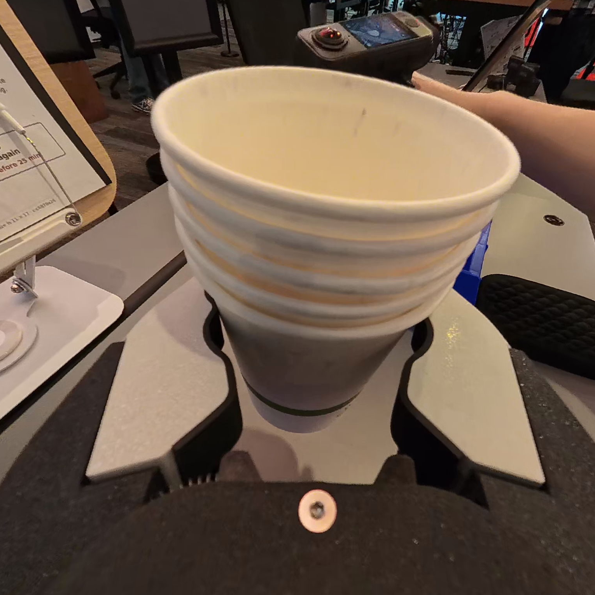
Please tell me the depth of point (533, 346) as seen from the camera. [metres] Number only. 0.345
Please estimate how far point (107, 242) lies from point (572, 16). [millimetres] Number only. 2022
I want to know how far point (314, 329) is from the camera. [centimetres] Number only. 7.6
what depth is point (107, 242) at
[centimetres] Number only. 49.0
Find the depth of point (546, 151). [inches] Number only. 10.4
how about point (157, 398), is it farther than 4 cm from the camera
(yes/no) yes
